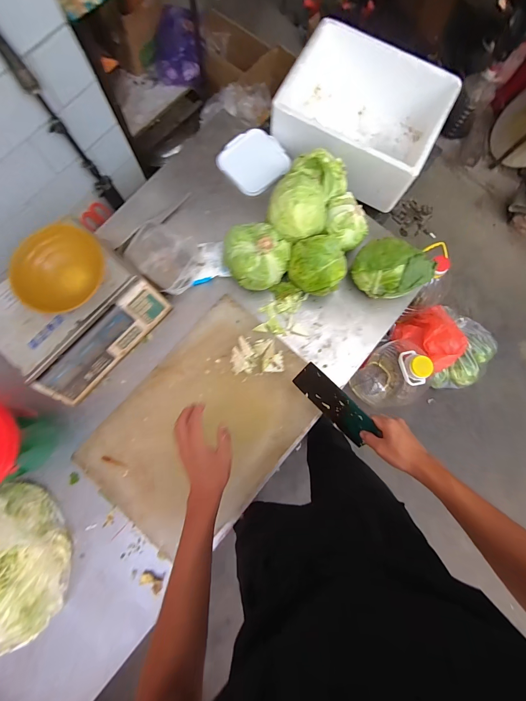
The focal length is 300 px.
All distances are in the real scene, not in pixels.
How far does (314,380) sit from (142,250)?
556mm

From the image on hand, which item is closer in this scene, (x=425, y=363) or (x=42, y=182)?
(x=42, y=182)

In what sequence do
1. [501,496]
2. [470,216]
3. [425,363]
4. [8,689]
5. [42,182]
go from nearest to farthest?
[8,689] < [42,182] < [425,363] < [501,496] < [470,216]

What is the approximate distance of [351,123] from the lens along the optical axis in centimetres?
96.3

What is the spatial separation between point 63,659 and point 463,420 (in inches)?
70.25

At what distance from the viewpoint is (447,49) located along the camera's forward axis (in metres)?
1.480

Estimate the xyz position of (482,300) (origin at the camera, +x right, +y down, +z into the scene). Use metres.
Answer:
(1.255, -0.285, 1.688)

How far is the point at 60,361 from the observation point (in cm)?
69.5

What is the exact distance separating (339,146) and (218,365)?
660 mm

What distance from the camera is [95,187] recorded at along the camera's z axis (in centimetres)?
107.6

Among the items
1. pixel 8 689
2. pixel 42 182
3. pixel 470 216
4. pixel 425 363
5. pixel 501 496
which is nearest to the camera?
pixel 8 689

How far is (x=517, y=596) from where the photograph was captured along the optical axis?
0.385 metres

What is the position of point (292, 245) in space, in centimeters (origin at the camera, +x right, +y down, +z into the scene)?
(7.2, -26.0, 73.3)

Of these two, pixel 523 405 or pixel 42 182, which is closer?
pixel 42 182

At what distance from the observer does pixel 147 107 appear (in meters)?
1.213

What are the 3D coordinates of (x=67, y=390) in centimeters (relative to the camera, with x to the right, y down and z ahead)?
(-47.8, 9.8, 72.4)

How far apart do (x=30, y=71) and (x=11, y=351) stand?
665mm

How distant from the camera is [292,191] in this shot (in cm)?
67.3

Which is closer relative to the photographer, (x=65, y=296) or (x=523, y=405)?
(x=65, y=296)

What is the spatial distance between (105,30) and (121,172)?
54.6 cm

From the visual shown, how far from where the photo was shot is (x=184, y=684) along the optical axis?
1.242 ft

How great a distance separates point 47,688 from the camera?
0.641 meters

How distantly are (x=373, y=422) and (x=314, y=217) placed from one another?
0.483 m
